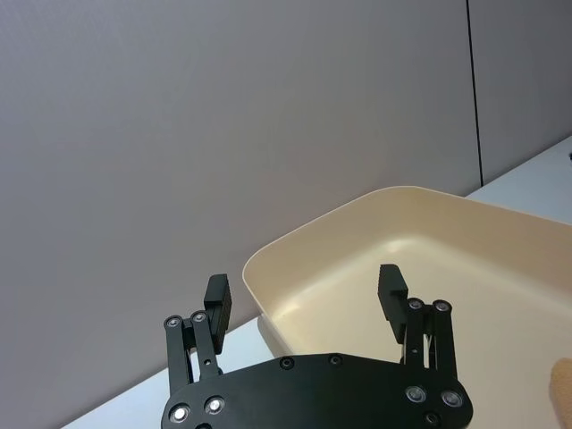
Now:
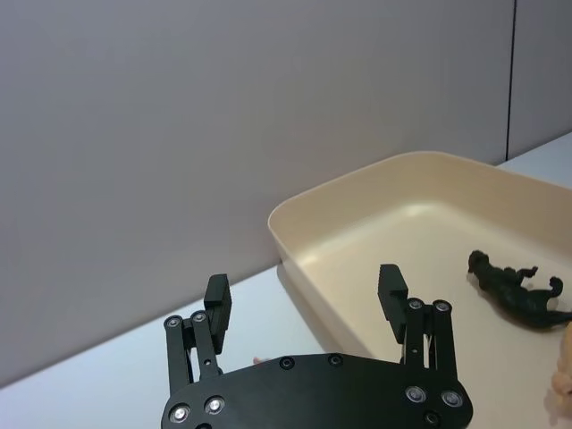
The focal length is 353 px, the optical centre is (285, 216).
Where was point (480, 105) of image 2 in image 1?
[449, 135]
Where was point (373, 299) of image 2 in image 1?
[357, 348]
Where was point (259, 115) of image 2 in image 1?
[227, 165]
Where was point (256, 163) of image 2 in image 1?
[228, 212]
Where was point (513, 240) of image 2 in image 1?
[495, 272]
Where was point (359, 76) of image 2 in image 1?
[326, 118]
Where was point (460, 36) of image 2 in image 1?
[422, 72]
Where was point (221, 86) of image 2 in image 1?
[184, 139]
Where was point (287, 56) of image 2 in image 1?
[250, 105]
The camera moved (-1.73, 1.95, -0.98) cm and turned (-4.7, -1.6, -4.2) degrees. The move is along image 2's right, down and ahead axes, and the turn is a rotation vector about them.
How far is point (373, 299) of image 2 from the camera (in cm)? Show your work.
In image 1: (357, 348)
Lens distortion: small
With the camera's turn undone = (357, 348) rotated by (4.7, 1.6, 4.2) degrees = (357, 322)
Disparity in y = 322 − 299 = 23 px
Pixels from centre = 322 − 216 = 106 px
Depth = (focal length × move down − pixels from centre × move ahead) ÷ disparity = (353 × 1.95 − 106 × (-0.98)) ÷ 23 = (688.35 − (-103.88)) ÷ 23 = 792.23 ÷ 23 = 34.4 cm
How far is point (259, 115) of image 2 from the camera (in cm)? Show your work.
In image 1: (227, 165)
Lens distortion: small
With the camera's turn undone = (227, 165) rotated by (4.7, 1.6, 4.2) degrees = (241, 131)
Disparity in x = 241 − 259 = -18 px
Pixels from centre = 241 − 285 = -44 px
Depth = (focal length × move right − pixels from centre × move ahead) ÷ disparity = (353 × (-1.73) − (-44) × (-0.98)) ÷ (-18) = (-610.69 − 43.12) ÷ (-18) = -653.81 ÷ (-18) = 36.3 cm
